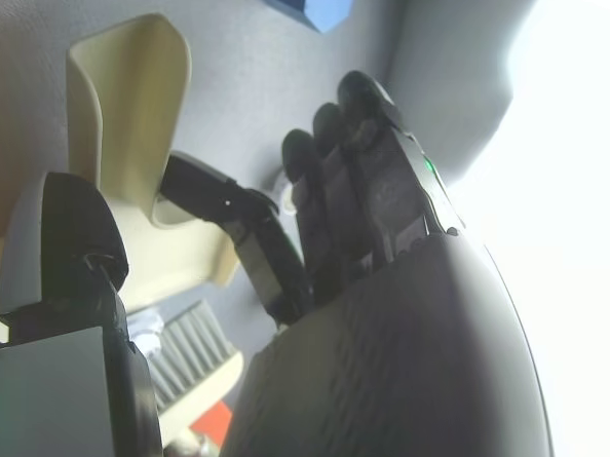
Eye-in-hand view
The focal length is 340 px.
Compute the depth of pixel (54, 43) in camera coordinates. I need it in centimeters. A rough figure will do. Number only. 12
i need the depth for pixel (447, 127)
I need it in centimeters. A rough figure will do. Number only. 27
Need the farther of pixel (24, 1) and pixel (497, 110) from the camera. pixel (497, 110)
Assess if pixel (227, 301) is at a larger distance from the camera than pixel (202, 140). Yes.
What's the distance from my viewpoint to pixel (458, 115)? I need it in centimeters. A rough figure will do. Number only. 26
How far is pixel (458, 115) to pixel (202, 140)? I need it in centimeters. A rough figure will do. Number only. 19
